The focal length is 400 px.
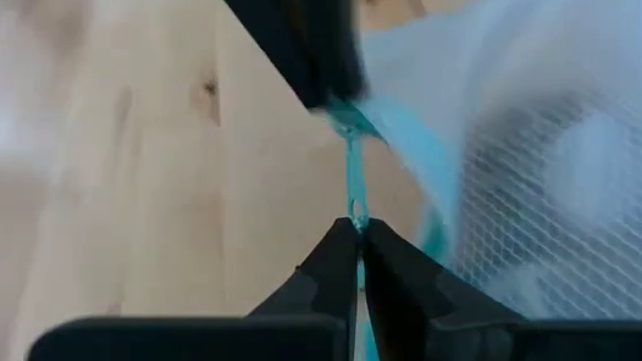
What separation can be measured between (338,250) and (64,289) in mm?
150

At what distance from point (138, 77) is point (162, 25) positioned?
48mm

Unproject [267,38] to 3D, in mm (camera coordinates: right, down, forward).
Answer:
(-12, -33, 90)

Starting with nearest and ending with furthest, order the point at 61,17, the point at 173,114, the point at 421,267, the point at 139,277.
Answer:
the point at 421,267 < the point at 139,277 < the point at 173,114 < the point at 61,17

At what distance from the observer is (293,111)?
212 mm

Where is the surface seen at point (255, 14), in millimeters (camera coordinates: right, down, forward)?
(-15, -37, 87)

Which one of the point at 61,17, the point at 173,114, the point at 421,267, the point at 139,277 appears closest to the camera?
the point at 421,267

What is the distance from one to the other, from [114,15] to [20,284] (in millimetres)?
190

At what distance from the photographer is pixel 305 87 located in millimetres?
95

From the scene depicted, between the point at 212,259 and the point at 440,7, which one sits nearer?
the point at 212,259

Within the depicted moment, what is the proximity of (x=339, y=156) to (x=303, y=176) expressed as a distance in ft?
0.067

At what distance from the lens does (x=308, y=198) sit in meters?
0.184

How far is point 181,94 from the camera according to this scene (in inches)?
8.96

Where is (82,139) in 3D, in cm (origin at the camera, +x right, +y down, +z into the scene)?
(-13.2, -2.3, 21.7)

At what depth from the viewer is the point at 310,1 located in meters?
0.085

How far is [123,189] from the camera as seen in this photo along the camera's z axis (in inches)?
7.76

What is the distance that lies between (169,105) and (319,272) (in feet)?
0.602

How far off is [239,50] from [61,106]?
11.0cm

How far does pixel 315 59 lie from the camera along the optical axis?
9.2 centimetres

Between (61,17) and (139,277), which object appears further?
(61,17)

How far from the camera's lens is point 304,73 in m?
0.093

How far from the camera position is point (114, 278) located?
0.568ft
